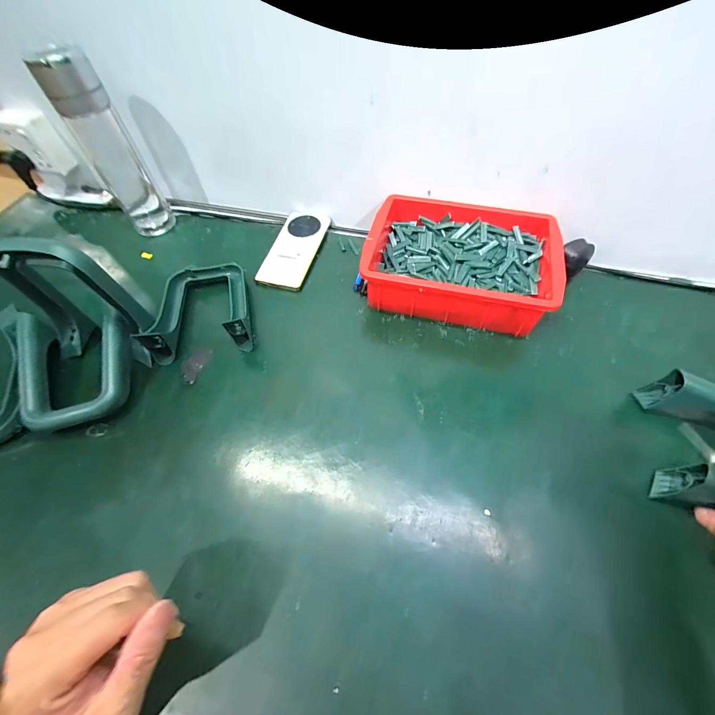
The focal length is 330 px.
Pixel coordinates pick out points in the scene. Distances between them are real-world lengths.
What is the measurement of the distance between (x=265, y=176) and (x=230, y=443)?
45.9cm

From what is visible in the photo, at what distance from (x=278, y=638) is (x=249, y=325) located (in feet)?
1.11

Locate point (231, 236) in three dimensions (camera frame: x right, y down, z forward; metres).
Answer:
(-0.220, -0.212, 0.582)

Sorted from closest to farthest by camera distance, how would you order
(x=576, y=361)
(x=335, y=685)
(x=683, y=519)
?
(x=335, y=685) < (x=683, y=519) < (x=576, y=361)

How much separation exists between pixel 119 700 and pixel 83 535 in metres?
0.16

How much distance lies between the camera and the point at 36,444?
386 mm

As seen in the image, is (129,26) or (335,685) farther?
(129,26)

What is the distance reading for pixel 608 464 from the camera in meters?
0.36

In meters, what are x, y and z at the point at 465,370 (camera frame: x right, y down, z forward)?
(0.135, 0.016, 0.419)

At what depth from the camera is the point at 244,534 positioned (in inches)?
12.81

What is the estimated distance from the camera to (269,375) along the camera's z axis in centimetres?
42.7

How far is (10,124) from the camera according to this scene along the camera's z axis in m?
0.55

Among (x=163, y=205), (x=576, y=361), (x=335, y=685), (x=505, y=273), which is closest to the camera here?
(x=335, y=685)

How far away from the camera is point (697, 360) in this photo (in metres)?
0.42

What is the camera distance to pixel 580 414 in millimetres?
385

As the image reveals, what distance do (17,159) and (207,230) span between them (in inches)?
14.25

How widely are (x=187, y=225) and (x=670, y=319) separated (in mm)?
770

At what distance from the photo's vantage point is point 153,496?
0.35 meters

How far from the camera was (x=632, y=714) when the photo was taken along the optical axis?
0.831 feet

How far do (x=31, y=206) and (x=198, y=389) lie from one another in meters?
0.59

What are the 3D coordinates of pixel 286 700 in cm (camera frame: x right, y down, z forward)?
(-5.6, 27.1, 26.4)

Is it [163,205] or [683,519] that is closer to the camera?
[683,519]

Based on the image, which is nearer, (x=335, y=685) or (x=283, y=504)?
(x=335, y=685)
